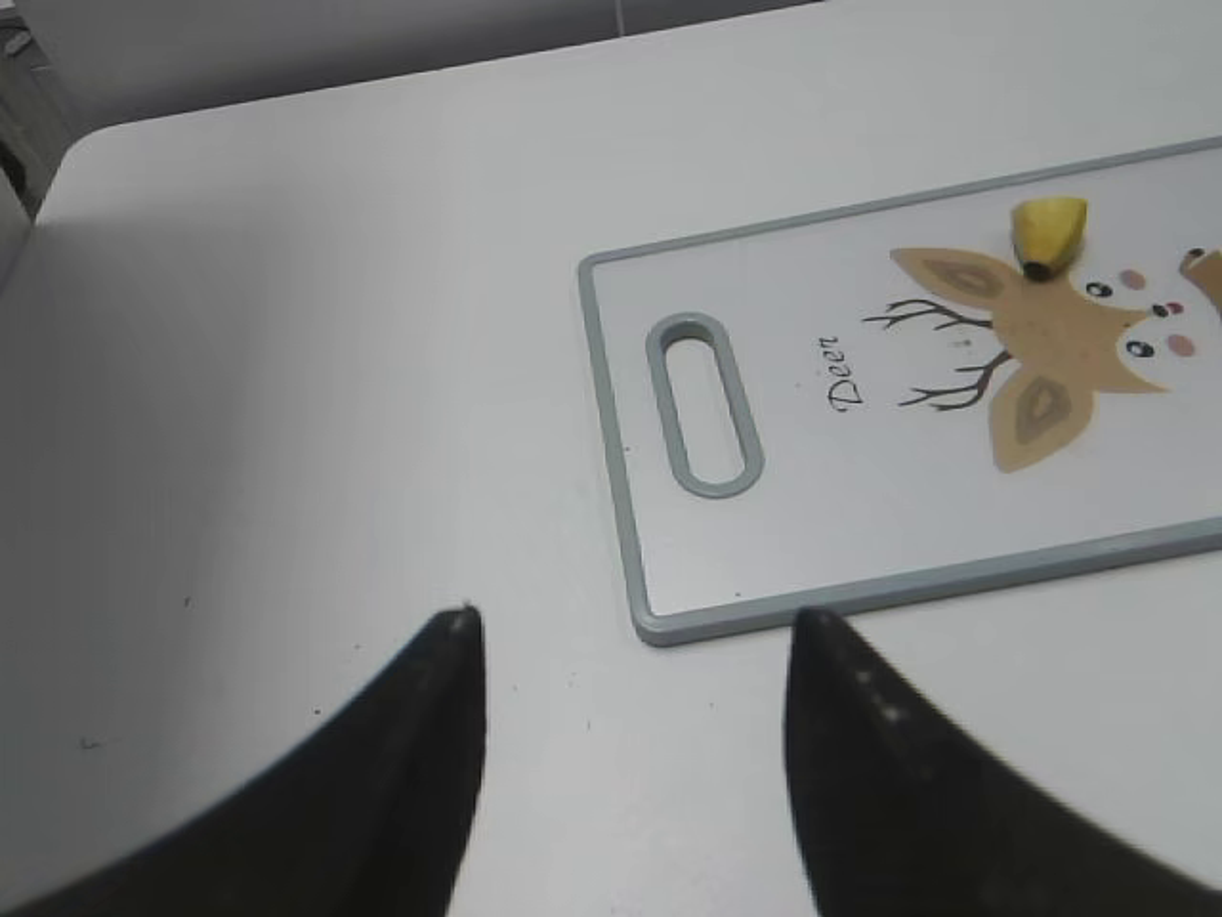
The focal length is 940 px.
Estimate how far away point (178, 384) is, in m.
0.48
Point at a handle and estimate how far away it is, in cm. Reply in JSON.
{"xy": [690, 325], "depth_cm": 45.8}
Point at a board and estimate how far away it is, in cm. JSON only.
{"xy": [951, 425], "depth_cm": 40.2}
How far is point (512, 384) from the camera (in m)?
0.45
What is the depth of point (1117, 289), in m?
0.44
